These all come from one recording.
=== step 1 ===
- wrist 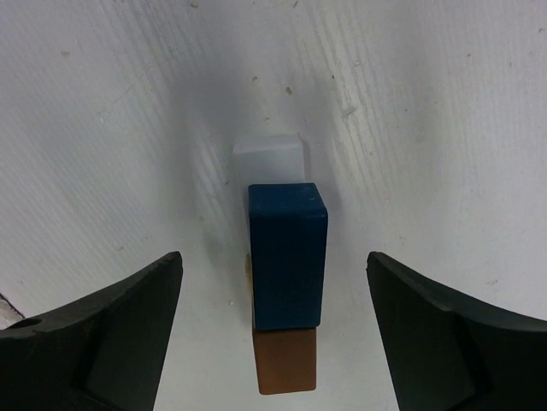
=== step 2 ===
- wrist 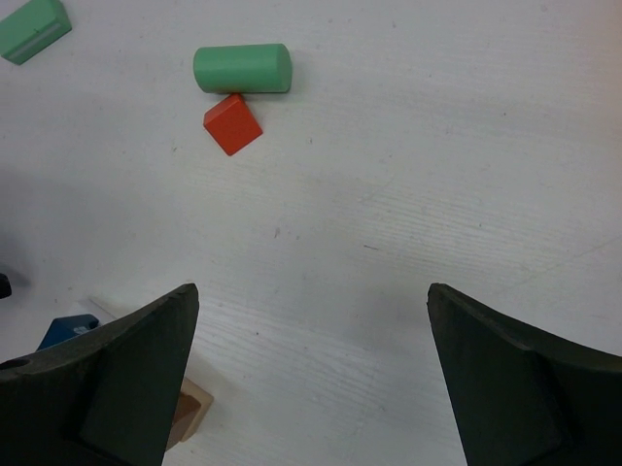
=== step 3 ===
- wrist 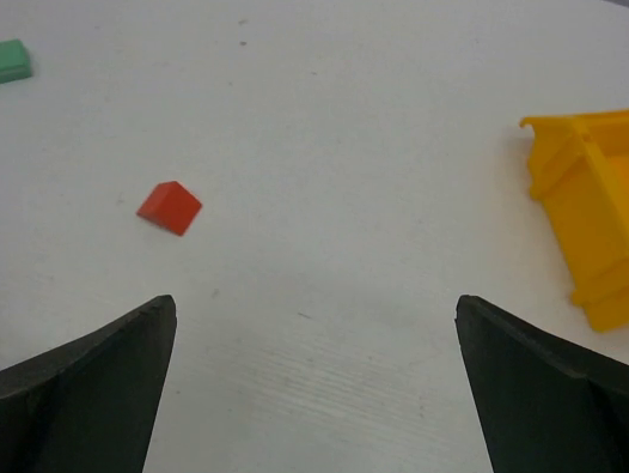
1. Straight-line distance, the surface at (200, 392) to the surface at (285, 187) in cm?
15.4 cm
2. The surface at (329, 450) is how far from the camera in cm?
27.8 cm
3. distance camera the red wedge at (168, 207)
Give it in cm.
32.1 cm
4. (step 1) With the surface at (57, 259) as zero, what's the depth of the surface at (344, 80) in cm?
-3.1 cm
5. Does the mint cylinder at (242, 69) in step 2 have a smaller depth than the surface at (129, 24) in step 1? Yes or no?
no
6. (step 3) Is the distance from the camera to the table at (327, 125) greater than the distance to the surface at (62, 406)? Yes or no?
yes
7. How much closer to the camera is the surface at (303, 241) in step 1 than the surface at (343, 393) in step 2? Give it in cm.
10.6 cm
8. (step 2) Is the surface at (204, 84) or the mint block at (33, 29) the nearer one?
the surface at (204, 84)
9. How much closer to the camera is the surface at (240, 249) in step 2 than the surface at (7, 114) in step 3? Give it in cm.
8.8 cm
